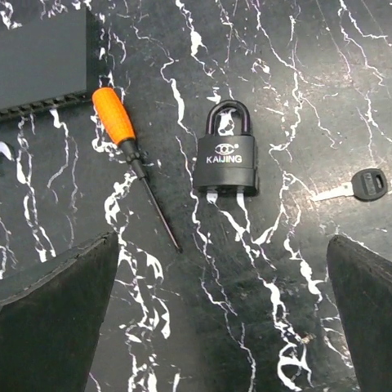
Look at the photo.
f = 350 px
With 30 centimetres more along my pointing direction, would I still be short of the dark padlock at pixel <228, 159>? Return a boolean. False
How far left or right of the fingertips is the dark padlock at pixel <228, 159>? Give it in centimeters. 0.3 centimetres right or so.
